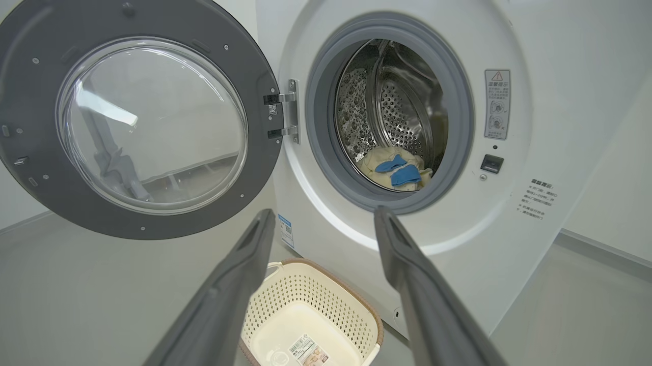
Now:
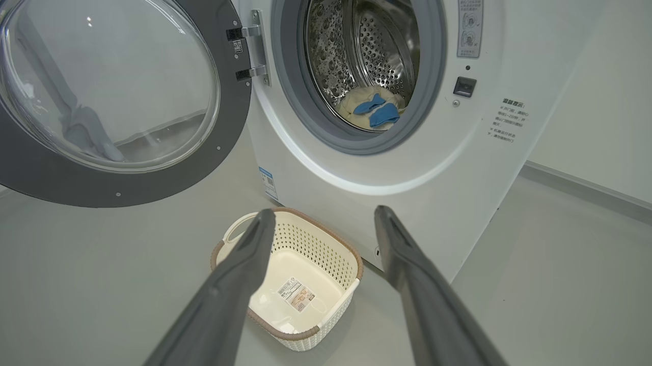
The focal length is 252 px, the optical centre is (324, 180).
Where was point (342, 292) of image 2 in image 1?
[359, 359]
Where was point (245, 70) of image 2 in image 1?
[278, 129]
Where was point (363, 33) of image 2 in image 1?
[385, 98]
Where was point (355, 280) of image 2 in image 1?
[375, 347]
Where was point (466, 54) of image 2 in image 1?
[493, 135]
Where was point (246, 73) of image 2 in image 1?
[278, 132]
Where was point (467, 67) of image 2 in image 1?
[495, 146]
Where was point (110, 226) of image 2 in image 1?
[124, 265]
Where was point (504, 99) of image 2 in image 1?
[533, 180]
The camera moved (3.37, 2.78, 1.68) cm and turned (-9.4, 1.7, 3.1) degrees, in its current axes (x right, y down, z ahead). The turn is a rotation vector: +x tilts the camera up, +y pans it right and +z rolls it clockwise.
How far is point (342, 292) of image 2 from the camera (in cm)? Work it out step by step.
Same point in image 1: (359, 359)
Lens distortion: small
With the camera's turn undone = (359, 359) rotated by (9.4, -1.7, -3.1) degrees = (356, 301)
Disparity in x = 356 - 342 = 14 px
Pixels from centre = 356 - 324 = 32 px
Depth = (focal length · move right - pixels from centre · move ahead) / disparity = (252 · 3.37 - 32 · 1.68) / 14 = (849.24 - 53.76) / 14 = 795.48 / 14 = 56.8 cm
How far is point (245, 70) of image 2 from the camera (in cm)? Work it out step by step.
Same point in image 1: (278, 129)
Lens distortion: small
With the camera's turn undone = (278, 129) rotated by (9.4, -1.7, -3.1) degrees = (264, 87)
Disparity in x = 264 - 245 = 19 px
Pixels from centre = 264 - 324 = -60 px
Depth = (focal length · move right - pixels from centre · move ahead) / disparity = (252 · 3.37 - (-60) · 1.68) / 19 = (849.24 - (-100.8)) / 19 = 950.04 / 19 = 50.0 cm
